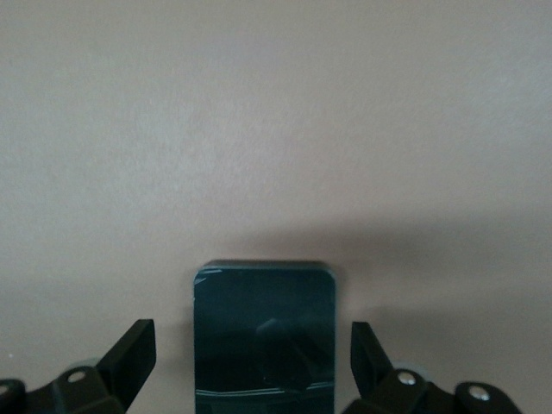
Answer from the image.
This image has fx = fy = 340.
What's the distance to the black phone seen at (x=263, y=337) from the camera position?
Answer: 16.8 cm
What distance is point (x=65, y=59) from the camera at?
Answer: 18.3 cm
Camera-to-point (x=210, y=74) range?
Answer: 17.9 cm
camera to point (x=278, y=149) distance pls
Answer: 17.9 cm
